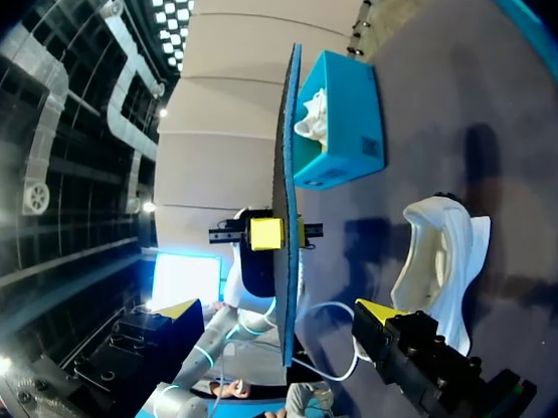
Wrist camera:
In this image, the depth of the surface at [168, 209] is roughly 1.8 m.
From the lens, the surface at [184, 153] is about 1.7 m away.
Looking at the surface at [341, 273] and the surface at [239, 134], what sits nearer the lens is the surface at [341, 273].
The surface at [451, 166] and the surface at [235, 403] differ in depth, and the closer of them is the surface at [451, 166].
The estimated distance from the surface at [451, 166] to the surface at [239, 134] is 1.7 m.
